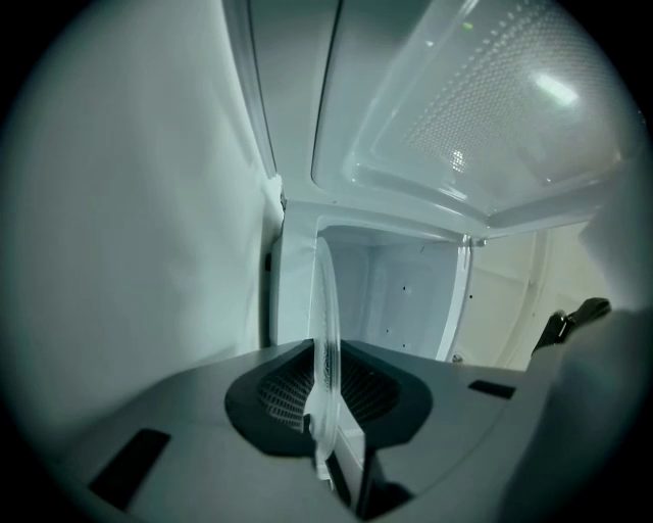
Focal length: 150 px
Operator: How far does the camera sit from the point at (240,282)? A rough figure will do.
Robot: Around 9 cm
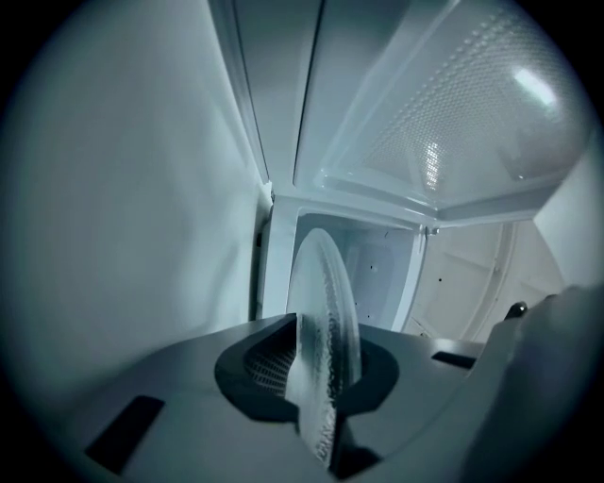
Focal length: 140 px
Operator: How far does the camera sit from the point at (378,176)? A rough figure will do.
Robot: Around 10 cm
